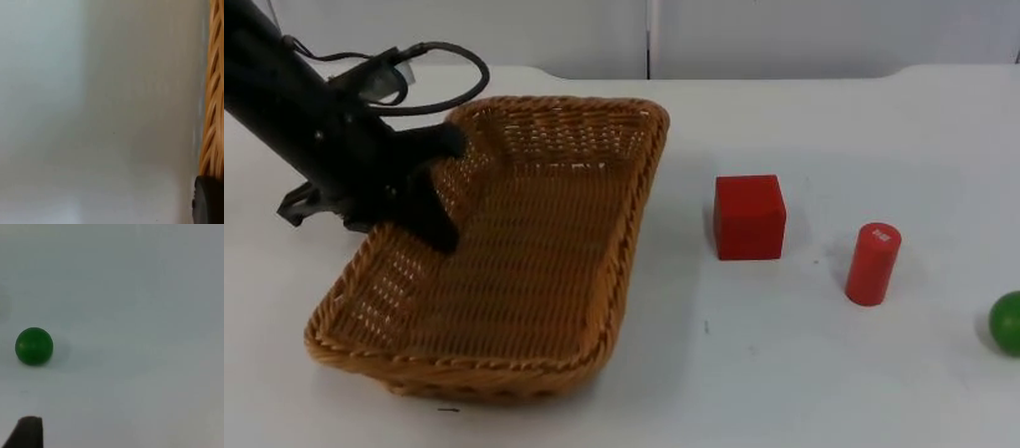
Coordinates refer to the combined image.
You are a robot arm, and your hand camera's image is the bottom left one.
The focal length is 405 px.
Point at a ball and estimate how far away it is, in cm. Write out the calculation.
Pixel: (33, 346)
Opposite edges: (14, 346), (52, 346)
Span in pixels = 52 − 14 = 38 px
Physical span ≈ 4.3 cm
Depth = focal length × physical span / span in pixels = 405 × 4.3 / 38 = 45.8 cm
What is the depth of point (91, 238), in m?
0.63
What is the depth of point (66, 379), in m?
0.46
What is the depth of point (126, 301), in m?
0.54
